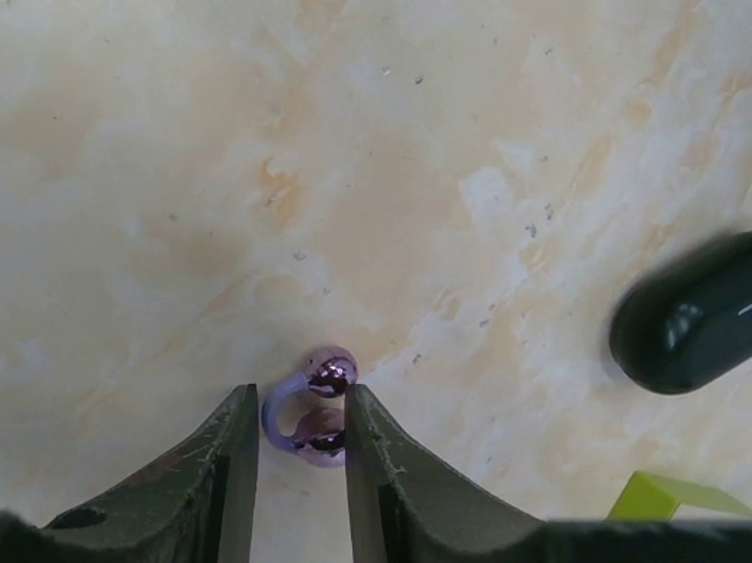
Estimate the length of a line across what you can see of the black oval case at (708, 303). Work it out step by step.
Actual span ≈ 3.6 cm
Endpoints: (683, 259), (741, 362)
Apparent span = sqrt((741 - 683)^2 + (362 - 259)^2) = 118 px
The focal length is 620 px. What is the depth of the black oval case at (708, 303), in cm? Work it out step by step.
Depth = focal length * actual span / apparent span = 620 * 3.6 / 118 = 18.9 cm
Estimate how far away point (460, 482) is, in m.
0.093
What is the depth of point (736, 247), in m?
0.184
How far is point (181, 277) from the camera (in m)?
0.136
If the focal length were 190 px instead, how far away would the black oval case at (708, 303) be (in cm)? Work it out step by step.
Depth = focal length * actual span / apparent span = 190 * 3.6 / 118 = 5.8 cm
